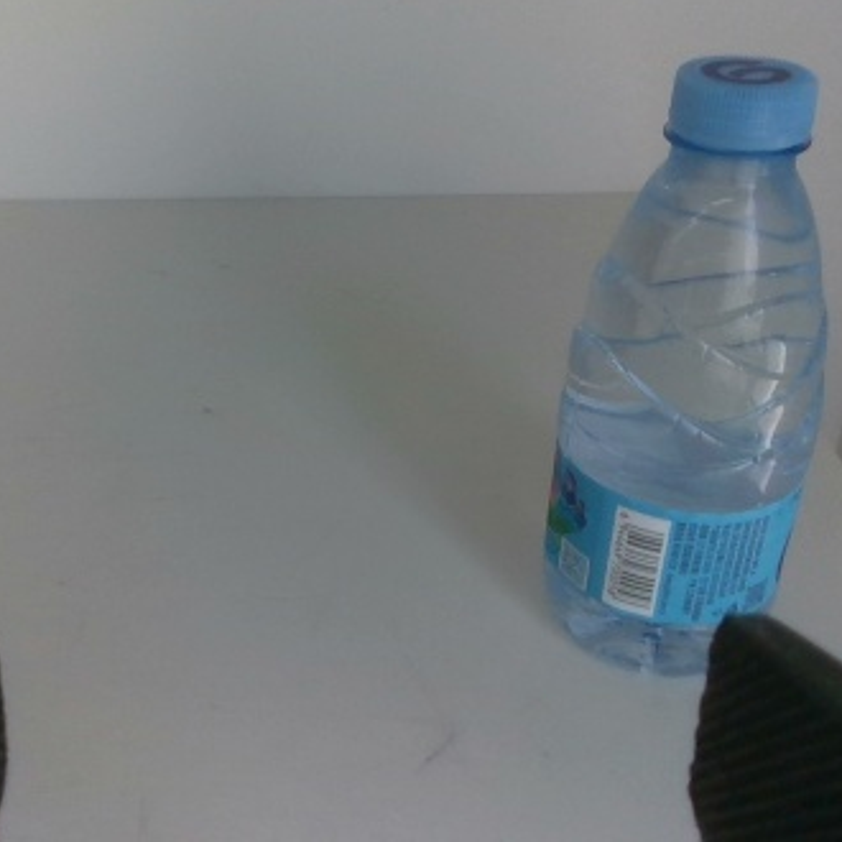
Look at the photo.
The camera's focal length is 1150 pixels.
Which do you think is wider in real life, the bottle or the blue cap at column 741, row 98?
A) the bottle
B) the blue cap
A
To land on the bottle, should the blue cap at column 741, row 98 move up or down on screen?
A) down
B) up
A
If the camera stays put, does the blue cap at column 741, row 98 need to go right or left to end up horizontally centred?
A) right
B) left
B
